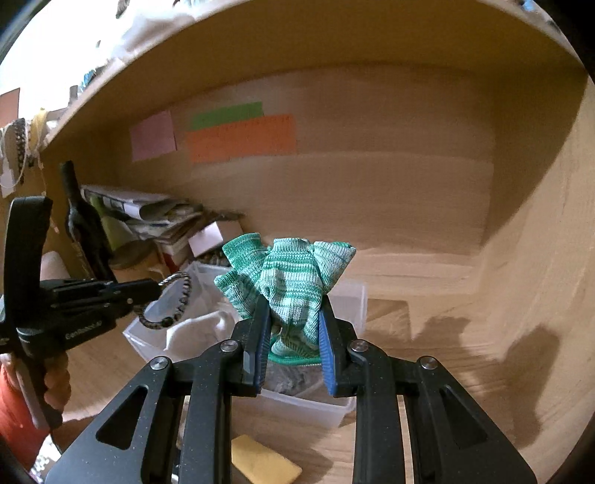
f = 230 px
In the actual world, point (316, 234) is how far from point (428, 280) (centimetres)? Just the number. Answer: 22
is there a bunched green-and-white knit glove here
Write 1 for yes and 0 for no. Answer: 1
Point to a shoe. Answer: shoe not visible
